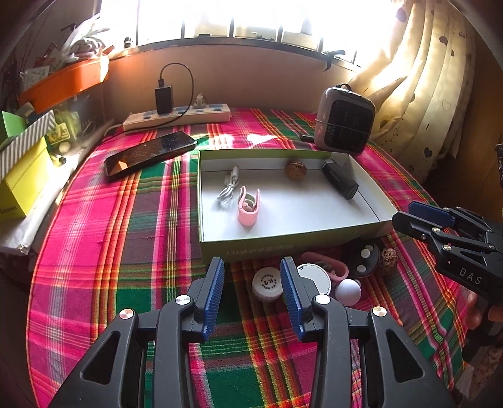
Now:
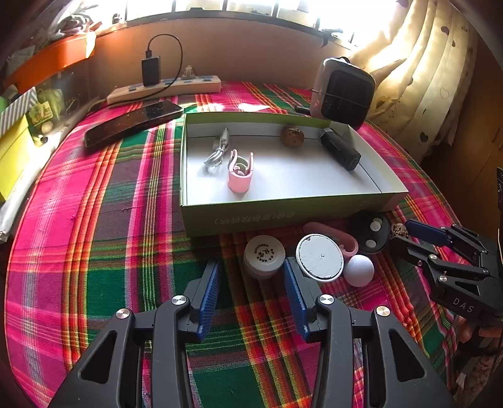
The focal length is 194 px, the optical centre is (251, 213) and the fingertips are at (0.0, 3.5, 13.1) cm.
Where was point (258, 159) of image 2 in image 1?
[264, 193]
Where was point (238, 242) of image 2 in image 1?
[246, 268]
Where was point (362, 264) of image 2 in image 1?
[350, 286]
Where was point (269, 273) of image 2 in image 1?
[272, 298]
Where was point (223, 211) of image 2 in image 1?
[234, 244]
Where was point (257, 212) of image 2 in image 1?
[262, 245]
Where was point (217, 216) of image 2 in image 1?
[229, 249]
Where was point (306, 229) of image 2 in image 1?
[303, 257]
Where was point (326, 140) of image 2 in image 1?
[327, 171]
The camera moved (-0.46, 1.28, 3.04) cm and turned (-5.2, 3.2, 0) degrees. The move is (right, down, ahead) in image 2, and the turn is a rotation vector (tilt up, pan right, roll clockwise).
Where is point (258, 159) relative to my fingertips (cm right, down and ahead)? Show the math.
In image 1: (264, 193)
Lens distortion: too large to triangulate
Estimated depth ≈ 20.9 cm
Right of the camera ≈ 0.7 cm
Down from the camera ≈ -6.0 cm
Offset = (right, down, depth) − fingertips = (0.7, -6.0, 20.9) − (0.0, 3.5, 13.1) = (0.7, -9.5, 7.8) cm
Between the fingers? no
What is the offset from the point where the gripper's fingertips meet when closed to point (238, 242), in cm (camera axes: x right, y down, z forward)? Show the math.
In image 1: (246, 268)
Lens distortion: small
Without the rotation = (246, 268) rotated by (5.2, -3.2, 0) degrees = (235, 250)
Shift in y = 250 − 242 = 8 px, too small to triangulate
Estimated depth ≈ 14.5 cm
Right of the camera = (x − centre x) × depth / focal length = (238 − 251) × 14.5 / 194 = -1.0 cm
Down from the camera = (y − centre y) × depth / focal length = (242 − 213) × 14.5 / 194 = 2.2 cm
Offset = (right, down, depth) − fingertips = (-1.0, 2.2, 14.5) − (0.0, 3.5, 13.1) = (-1.0, -1.3, 1.4) cm
Between the fingers? no
